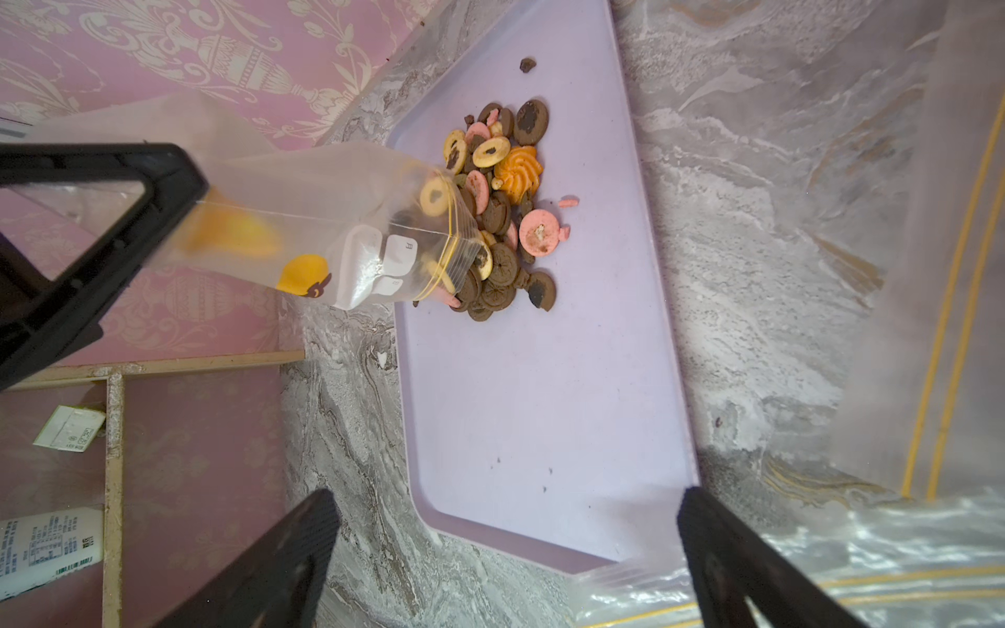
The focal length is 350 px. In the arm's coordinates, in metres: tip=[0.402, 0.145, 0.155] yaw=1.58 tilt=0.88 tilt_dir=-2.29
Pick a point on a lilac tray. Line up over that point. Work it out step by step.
Lilac tray: pixel (553, 469)
Spot straight below the gripper: (670, 421)
Offset right in the picture ≈ -0.080 m
Offset up in the picture ≈ -0.044 m
Picture right, in the arm's axes = (cos(yaw), sin(yaw)) = (cos(1.58), sin(1.58)) = (-0.009, 1.000)
Picture up, in the arm's axes = (-sin(yaw), cos(yaw)) = (-1.000, -0.009)
Move = offset right × picture right + offset up × picture up = -0.080 × (-0.009, 1.000) + (-0.044) × (-1.000, -0.009) = (0.045, -0.080) m
Target = tip + move = (0.402, 0.145) + (0.045, -0.080) = (0.447, 0.065) m
Length of the move = √(0.045² + (-0.080)²) = 0.092 m
Lined up before moving (within 0.02 m)? 0.092 ≥ 0.02, so no
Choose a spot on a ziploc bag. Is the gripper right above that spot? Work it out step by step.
Ziploc bag: pixel (347, 225)
Spot straight below the gripper: (670, 421)
Offset right in the picture ≈ -0.110 m
Offset up in the picture ≈ 0.094 m
Picture right, in the arm's axes = (cos(yaw), sin(yaw)) = (cos(1.58), sin(1.58)) = (-0.009, 1.000)
Picture up, in the arm's axes = (-sin(yaw), cos(yaw)) = (-1.000, -0.009)
Move = offset right × picture right + offset up × picture up = -0.110 × (-0.009, 1.000) + 0.094 × (-1.000, -0.009) = (-0.093, -0.111) m
Target = tip + move = (0.402, 0.145) + (-0.093, -0.111) = (0.309, 0.034) m
Length of the move = √((-0.093)² + (-0.111)²) = 0.145 m
Lined up (within 0.02 m)? 0.145 ≥ 0.02, so no
